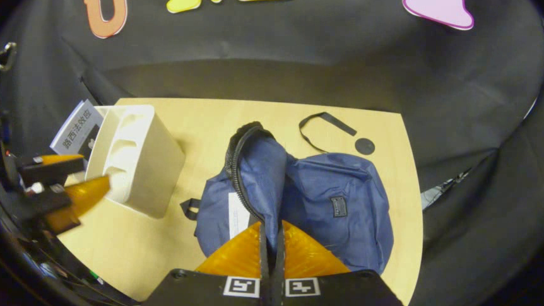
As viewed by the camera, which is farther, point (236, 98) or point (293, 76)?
point (236, 98)

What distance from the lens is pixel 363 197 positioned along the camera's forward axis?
0.372m

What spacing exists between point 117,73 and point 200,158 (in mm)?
560

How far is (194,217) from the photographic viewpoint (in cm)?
40.7

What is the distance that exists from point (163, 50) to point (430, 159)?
1021 millimetres

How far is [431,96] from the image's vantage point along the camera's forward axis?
0.405 m

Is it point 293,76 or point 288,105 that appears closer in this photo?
point 293,76

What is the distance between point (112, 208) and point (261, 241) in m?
0.556

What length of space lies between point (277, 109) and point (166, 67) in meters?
0.396

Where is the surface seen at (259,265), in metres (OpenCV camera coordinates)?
(-0.006, 0.063, 0.086)

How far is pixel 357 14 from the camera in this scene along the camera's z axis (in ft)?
0.963

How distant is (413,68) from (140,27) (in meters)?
0.773

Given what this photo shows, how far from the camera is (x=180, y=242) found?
0.379 meters

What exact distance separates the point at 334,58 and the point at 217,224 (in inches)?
19.22

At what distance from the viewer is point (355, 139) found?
506mm

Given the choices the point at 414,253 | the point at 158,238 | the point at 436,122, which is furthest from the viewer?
the point at 436,122

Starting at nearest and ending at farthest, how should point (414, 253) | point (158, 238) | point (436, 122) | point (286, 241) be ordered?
1. point (286, 241)
2. point (414, 253)
3. point (158, 238)
4. point (436, 122)

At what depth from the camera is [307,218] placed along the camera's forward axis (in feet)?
1.203

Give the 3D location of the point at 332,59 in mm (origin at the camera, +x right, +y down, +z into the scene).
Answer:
(144, -246, 415)

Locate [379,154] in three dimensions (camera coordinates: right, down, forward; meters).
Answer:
(0.276, 0.008, 0.471)

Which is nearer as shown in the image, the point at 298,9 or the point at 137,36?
the point at 298,9

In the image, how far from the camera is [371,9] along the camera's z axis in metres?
0.269

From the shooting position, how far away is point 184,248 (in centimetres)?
37.1
